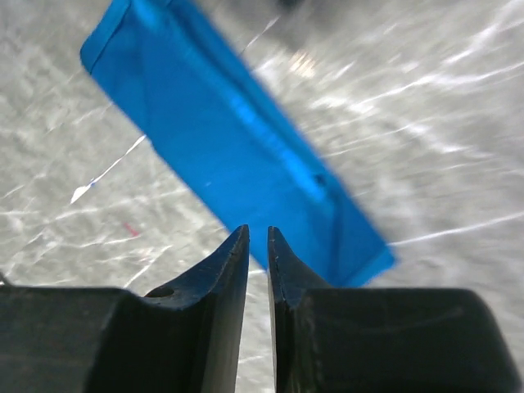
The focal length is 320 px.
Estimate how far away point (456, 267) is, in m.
0.23
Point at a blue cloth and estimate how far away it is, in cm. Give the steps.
Location: (157, 56)
Endpoints: (189, 186), (279, 110)
Apparent span = √((279 - 189)² + (186 - 110)²) = 118 px
True span ≈ 8.7 cm
Depth = focal length × true span / apparent span = 320 × 8.7 / 118 = 23.6 cm
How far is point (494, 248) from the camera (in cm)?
22.7
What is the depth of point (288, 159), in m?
0.23
